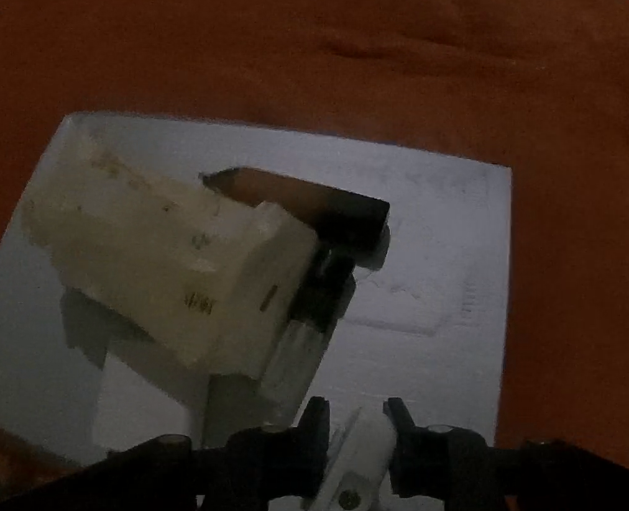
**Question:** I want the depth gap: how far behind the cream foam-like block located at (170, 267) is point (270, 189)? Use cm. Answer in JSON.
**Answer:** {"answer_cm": 8.4}

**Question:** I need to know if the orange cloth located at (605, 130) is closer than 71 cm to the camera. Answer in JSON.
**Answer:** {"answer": true}

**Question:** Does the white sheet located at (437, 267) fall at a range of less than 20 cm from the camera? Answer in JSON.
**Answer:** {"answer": false}

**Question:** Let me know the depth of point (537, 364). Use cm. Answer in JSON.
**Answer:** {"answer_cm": 25.8}

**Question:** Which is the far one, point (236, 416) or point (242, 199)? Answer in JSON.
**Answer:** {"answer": "point (242, 199)"}

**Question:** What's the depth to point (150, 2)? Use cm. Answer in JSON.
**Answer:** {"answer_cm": 46.6}

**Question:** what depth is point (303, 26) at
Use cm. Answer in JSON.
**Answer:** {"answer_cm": 41.3}

